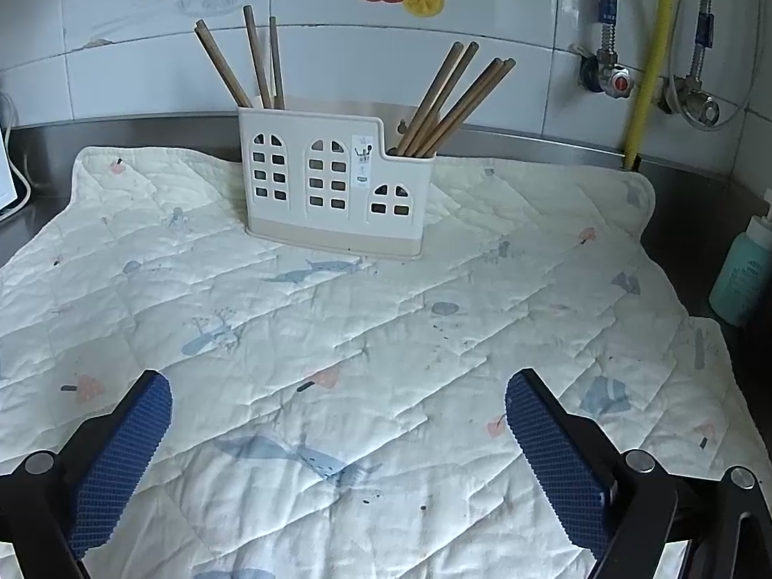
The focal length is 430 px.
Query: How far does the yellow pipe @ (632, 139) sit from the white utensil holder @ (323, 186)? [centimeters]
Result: Roughly 38.6 cm in a straight line.
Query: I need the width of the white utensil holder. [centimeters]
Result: That'd be about 18.7 cm.
